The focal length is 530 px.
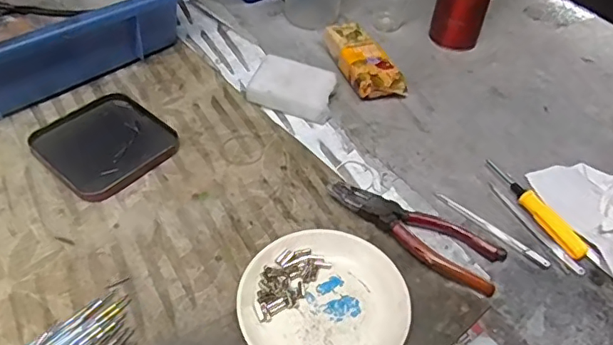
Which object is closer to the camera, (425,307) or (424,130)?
(425,307)

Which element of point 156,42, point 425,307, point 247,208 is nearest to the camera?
point 425,307

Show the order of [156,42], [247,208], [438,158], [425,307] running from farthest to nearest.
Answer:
[156,42] > [438,158] > [247,208] > [425,307]

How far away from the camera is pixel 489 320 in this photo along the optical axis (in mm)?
394

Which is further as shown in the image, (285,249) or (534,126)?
(534,126)

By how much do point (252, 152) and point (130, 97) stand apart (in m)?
0.141

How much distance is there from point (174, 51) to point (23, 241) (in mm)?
261

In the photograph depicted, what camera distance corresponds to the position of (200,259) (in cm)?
41.2

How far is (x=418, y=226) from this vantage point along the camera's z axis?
1.453ft

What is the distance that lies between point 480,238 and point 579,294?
0.273 ft

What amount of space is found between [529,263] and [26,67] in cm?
47.6

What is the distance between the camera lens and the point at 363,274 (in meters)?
0.404

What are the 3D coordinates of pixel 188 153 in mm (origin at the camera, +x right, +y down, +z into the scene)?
(-108, -17, 484)

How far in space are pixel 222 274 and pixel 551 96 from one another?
0.406m

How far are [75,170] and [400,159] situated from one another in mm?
290

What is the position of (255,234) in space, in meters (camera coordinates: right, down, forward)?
(-0.041, 0.051, 0.432)

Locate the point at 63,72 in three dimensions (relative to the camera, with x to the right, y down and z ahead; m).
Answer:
(-0.236, -0.097, 0.517)

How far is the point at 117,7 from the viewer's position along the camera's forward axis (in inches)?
19.42

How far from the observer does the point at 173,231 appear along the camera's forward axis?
427 millimetres

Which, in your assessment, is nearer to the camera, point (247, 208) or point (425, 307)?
point (425, 307)

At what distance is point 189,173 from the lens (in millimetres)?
468

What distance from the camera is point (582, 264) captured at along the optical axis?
429 mm

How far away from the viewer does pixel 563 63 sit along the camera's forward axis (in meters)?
0.628
